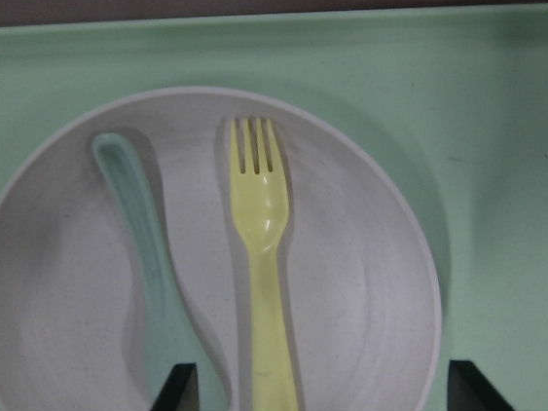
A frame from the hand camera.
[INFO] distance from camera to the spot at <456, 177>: 20.3 cm.
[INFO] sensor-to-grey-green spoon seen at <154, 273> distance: 21.0 cm.
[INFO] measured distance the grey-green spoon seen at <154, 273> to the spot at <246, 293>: 4.4 cm.
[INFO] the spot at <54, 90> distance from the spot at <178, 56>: 5.7 cm.
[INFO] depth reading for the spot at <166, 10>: 19.8 cm.
